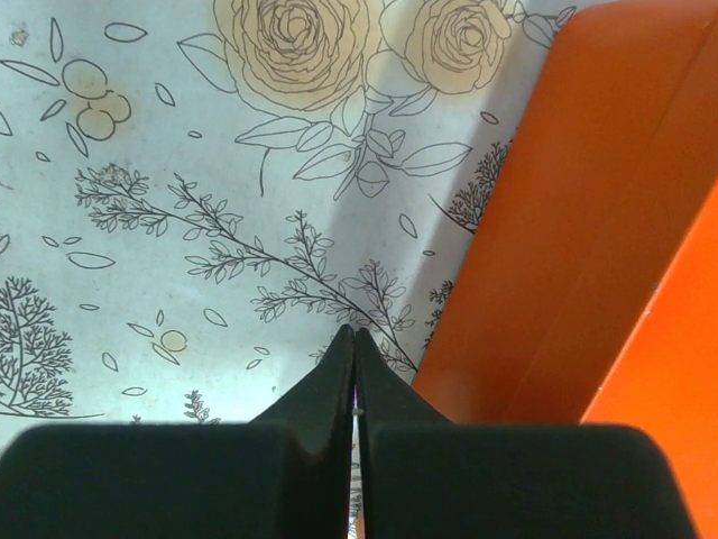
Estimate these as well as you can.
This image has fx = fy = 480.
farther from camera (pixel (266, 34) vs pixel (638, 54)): pixel (266, 34)
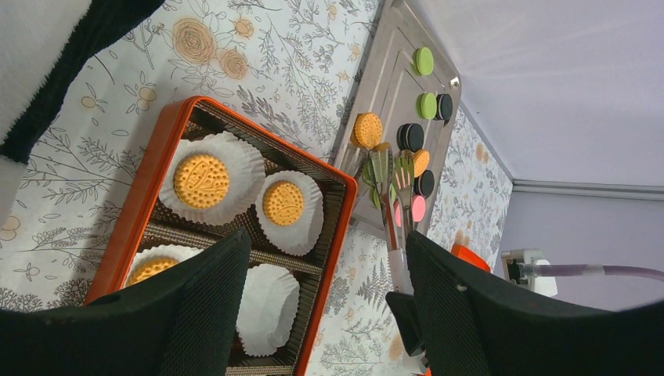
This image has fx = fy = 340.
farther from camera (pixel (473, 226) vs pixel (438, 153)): pixel (473, 226)
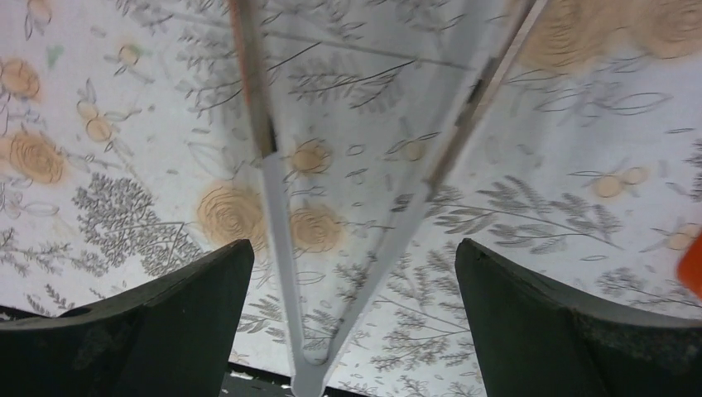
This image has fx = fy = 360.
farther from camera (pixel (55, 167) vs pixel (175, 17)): pixel (55, 167)
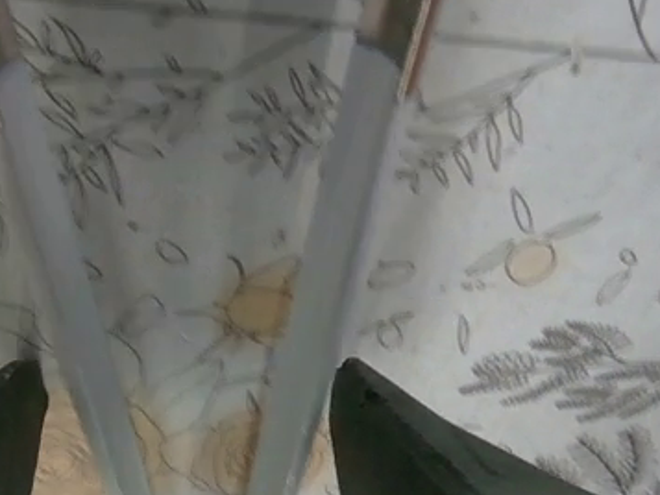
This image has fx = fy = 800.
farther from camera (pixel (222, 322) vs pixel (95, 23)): pixel (222, 322)
